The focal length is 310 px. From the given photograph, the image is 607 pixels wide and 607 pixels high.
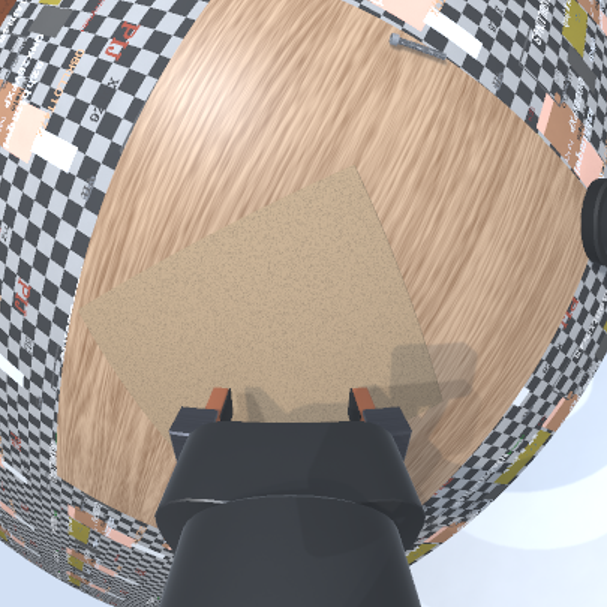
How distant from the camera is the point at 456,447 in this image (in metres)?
0.28

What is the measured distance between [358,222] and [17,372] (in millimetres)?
358

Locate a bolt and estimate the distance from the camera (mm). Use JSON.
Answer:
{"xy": [415, 45], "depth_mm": 155}

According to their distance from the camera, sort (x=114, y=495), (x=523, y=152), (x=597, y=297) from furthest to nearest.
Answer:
(x=114, y=495), (x=597, y=297), (x=523, y=152)

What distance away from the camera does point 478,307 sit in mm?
228

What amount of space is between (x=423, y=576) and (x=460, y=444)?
1.456 ft

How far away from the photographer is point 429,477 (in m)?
0.29

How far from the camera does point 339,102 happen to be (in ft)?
0.57

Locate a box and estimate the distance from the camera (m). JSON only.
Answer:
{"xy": [273, 316], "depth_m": 0.196}

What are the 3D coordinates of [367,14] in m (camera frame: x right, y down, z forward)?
(0.051, -0.204, 0.151)

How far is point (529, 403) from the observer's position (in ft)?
0.90

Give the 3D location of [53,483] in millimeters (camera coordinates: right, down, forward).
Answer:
(-331, 264, 282)

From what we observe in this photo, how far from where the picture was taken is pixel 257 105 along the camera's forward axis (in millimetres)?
171

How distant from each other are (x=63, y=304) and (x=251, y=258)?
17.1cm

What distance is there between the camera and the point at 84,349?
8.61 inches

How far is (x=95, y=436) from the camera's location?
0.821 feet

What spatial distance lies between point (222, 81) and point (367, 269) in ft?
0.52

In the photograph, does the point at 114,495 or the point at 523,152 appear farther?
the point at 114,495
